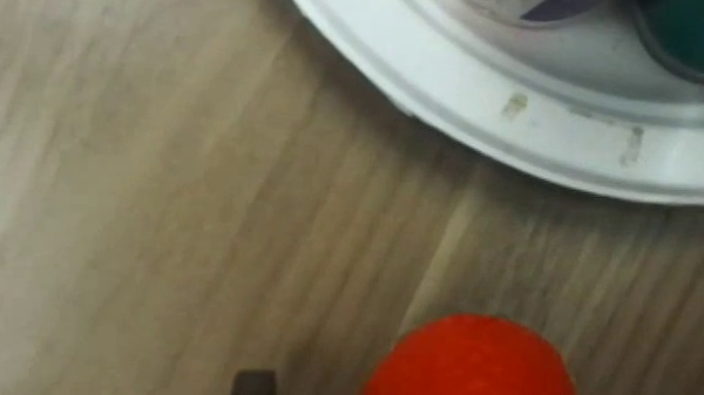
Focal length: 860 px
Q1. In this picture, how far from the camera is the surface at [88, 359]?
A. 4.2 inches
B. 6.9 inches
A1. B.

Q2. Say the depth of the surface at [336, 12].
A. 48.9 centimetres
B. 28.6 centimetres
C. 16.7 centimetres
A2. C.

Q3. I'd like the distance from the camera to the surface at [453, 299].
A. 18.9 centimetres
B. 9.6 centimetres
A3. A.

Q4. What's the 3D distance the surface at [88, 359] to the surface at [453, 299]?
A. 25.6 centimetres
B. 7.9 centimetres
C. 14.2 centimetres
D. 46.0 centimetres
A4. B.

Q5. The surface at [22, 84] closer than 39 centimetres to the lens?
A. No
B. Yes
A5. B.

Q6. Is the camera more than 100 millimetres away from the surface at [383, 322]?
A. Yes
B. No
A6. A.

